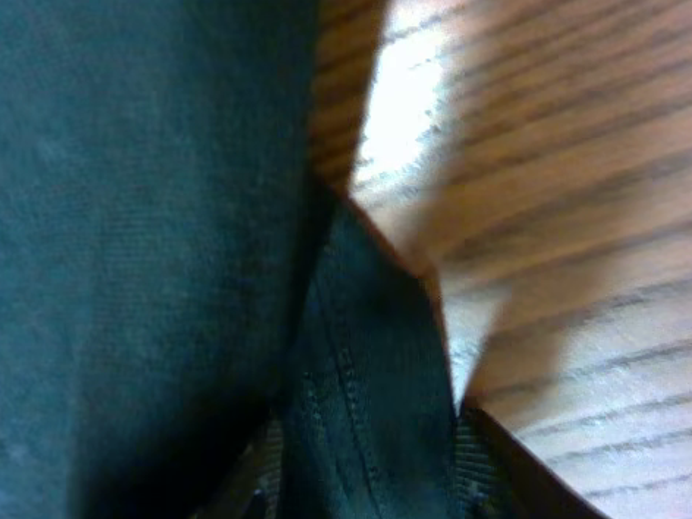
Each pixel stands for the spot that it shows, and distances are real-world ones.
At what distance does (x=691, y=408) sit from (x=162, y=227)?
9.5 cm

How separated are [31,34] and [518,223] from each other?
7.5 centimetres

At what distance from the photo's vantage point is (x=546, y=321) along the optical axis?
0.081 metres

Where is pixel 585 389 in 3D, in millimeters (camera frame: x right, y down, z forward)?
(44, 24, 85)

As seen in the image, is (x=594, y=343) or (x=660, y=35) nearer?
(x=660, y=35)

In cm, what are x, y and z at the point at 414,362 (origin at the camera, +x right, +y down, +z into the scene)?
(1.2, 1.8, 8.3)

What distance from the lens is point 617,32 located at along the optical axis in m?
0.062

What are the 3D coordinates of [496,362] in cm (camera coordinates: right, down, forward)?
(2.8, 1.9, 8.7)

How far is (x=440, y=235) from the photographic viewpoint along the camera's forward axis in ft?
0.260

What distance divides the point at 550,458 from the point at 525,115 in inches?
2.65

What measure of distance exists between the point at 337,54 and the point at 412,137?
17mm

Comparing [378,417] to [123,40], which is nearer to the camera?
[123,40]

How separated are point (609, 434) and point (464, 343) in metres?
0.034

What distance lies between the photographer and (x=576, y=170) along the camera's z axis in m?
0.070

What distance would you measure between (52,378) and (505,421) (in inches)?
3.44

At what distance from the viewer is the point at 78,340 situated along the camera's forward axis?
8.6 cm

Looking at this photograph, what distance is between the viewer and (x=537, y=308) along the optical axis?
81 millimetres

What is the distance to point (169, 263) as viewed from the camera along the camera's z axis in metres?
0.077

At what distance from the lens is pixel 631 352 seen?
0.262 ft

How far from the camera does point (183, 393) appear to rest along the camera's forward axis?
0.083 metres
